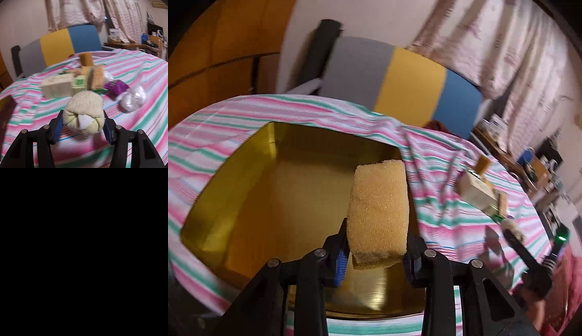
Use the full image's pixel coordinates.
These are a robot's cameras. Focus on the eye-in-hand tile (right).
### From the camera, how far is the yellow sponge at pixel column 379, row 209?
88 millimetres

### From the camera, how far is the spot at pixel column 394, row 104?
910 millimetres

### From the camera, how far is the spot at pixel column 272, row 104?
391 millimetres

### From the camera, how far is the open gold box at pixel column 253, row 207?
182 millimetres

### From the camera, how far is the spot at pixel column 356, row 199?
93 millimetres

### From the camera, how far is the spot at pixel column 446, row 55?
781 millimetres

